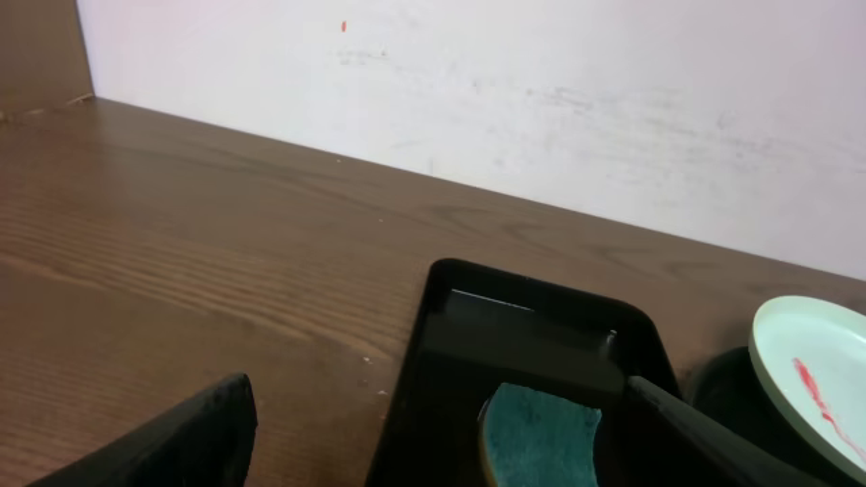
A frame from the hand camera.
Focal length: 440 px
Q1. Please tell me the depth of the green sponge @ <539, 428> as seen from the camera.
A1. about 257mm

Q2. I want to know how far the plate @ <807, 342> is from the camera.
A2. about 391mm

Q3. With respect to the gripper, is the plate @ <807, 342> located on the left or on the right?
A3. right

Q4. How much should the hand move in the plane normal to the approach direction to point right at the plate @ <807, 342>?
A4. 332mm right, 180mm down

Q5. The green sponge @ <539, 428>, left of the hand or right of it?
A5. right

